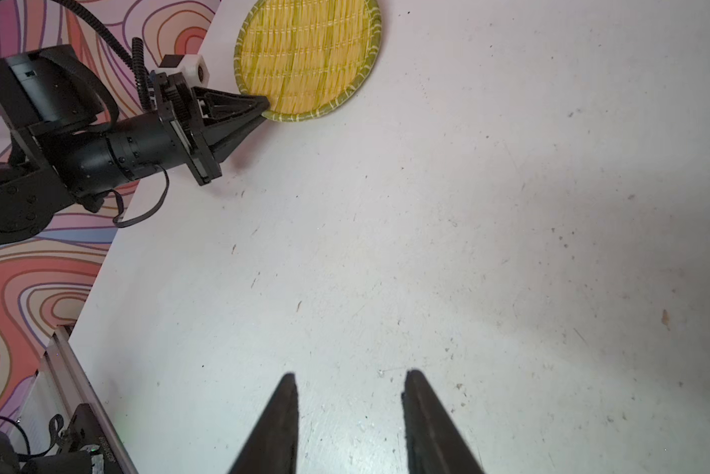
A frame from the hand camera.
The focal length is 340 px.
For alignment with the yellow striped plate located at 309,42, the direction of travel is left.
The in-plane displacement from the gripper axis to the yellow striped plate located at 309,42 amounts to 0.058 meters to the left and 0.061 meters up.
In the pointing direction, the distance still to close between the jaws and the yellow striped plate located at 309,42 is 0.400 meters.
